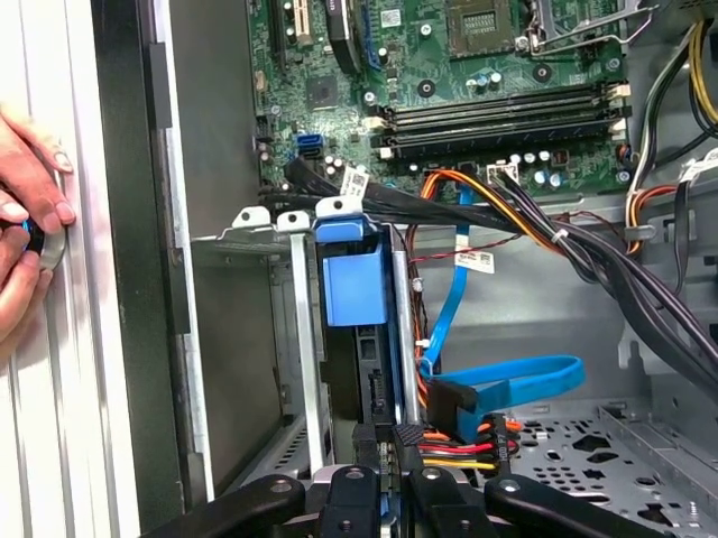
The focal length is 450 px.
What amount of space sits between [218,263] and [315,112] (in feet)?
0.453

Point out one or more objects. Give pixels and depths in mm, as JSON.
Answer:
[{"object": "disk", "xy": [357, 286], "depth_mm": 167}, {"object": "motherboard", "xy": [494, 67], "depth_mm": 295}]

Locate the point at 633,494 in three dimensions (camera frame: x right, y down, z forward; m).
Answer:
(0.127, 0.102, 0.202)

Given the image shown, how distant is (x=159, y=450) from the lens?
0.161 metres

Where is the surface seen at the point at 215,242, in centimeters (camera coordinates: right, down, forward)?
(-5.8, -1.3, 18.3)

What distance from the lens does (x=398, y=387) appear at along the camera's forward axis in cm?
17.8

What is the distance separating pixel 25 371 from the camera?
0.370m

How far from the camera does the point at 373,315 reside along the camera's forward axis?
167 mm

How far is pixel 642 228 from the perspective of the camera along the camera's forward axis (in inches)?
10.09

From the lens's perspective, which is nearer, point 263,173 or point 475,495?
point 475,495

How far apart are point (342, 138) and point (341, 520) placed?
26.4cm

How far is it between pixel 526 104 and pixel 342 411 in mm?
230

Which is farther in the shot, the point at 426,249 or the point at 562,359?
the point at 426,249

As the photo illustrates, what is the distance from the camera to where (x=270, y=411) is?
0.297 m

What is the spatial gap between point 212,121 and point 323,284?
0.131m

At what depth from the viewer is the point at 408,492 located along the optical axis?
0.374 ft

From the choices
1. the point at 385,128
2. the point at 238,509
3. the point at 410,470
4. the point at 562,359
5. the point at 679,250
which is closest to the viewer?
the point at 238,509

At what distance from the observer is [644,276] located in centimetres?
21.6
